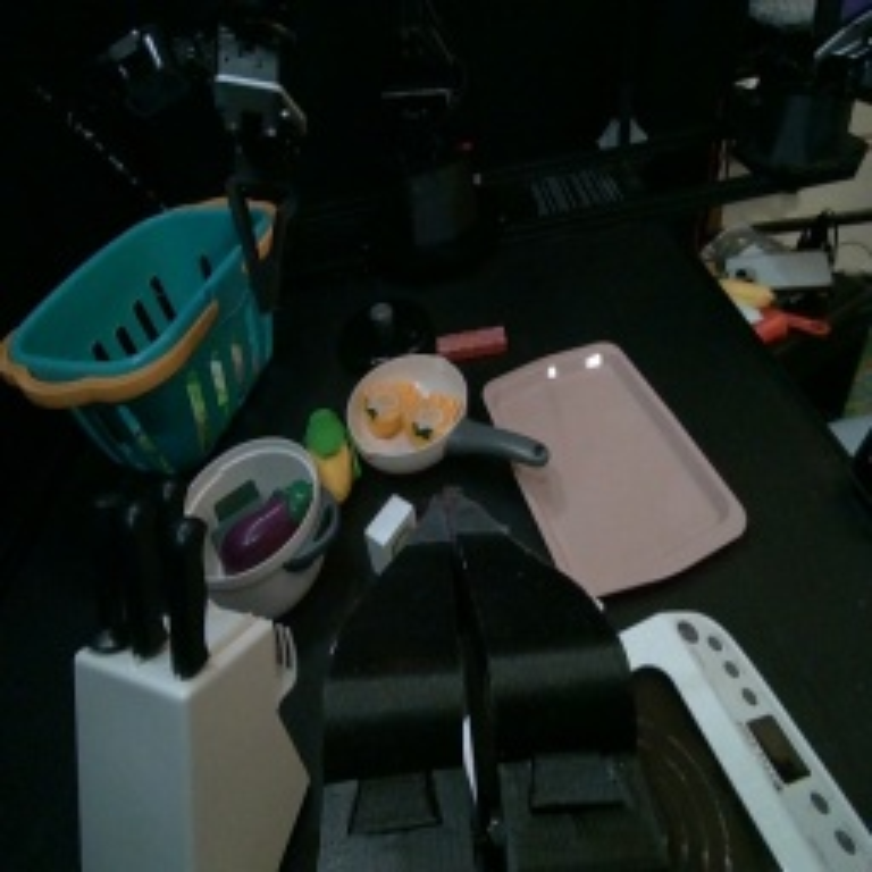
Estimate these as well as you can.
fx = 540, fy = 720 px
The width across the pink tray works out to 5 inches.
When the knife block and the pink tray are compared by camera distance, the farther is the pink tray.
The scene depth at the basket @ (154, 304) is 23 inches.
